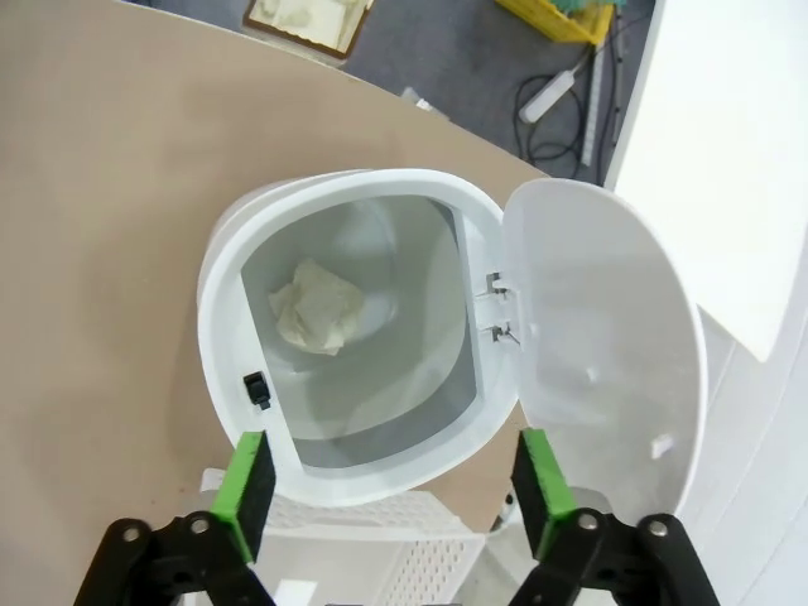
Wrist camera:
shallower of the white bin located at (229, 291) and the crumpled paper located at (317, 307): The white bin.
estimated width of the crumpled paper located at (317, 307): 5.2 cm.
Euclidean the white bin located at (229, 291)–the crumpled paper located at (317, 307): 12.5 cm.
